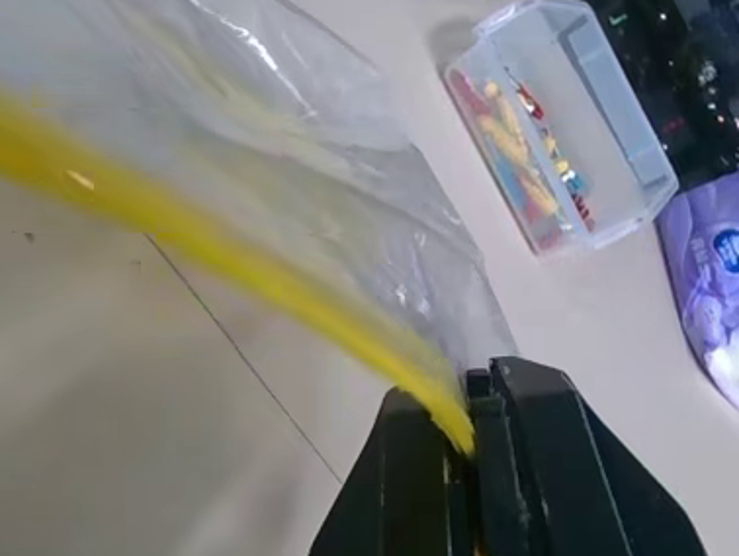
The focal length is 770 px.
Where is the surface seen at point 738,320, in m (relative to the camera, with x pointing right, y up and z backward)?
(0.226, -0.026, -0.469)

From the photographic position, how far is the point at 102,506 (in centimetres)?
12.3

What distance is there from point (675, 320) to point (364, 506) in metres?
0.500

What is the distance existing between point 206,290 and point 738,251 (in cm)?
41.5

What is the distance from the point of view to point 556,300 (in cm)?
35.8

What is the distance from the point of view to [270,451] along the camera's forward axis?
0.160m

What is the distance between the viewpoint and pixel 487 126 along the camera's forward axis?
34.6 cm

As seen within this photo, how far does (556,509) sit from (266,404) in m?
0.107

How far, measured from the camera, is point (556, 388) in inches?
3.07

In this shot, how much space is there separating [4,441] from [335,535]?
0.227 feet

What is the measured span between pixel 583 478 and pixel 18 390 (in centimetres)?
9.0

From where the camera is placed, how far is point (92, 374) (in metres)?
0.132

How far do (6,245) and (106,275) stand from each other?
1.9 centimetres

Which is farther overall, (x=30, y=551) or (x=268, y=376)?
(x=268, y=376)

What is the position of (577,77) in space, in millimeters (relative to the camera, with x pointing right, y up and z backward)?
(120, 115, -452)

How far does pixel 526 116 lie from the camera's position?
34.7cm

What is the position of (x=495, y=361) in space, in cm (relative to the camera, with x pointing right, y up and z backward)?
(1.4, -0.9, -8.7)

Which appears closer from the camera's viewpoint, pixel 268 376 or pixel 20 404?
pixel 20 404

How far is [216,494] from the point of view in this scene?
0.143m

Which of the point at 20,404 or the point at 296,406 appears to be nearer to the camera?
the point at 20,404

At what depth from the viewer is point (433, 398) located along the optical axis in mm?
80
